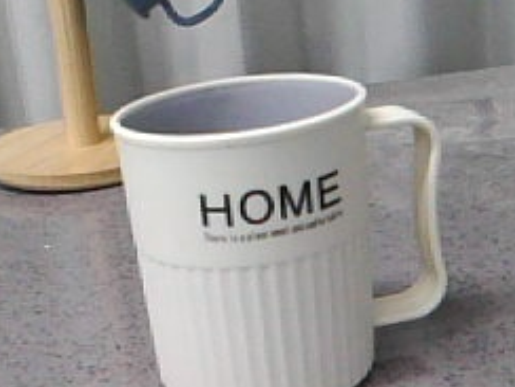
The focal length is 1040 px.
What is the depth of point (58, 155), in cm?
62.5
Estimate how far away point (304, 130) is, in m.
0.302
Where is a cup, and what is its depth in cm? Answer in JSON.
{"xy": [252, 248], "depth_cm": 31.2}
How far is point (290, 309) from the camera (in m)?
0.322
